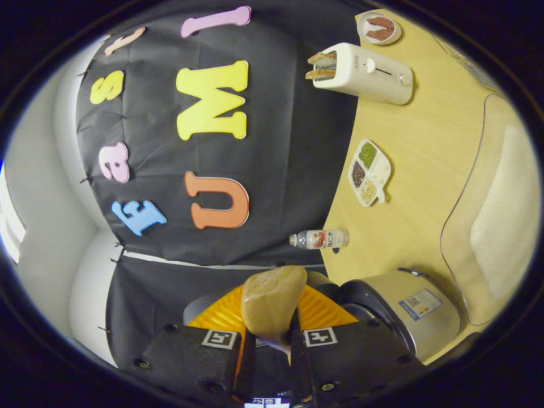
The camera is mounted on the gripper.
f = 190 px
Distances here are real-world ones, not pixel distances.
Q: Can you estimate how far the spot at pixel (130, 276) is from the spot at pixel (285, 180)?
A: 1296 mm.
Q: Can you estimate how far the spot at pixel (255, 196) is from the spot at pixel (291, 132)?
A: 347 mm.
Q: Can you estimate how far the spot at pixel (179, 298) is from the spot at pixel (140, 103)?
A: 1240 mm.
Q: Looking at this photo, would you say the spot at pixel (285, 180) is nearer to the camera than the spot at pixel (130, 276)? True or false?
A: True.
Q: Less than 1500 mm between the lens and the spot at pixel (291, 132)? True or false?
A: True.
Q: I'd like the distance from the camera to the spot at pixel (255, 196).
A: 806 mm.
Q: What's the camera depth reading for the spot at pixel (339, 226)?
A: 673 mm.
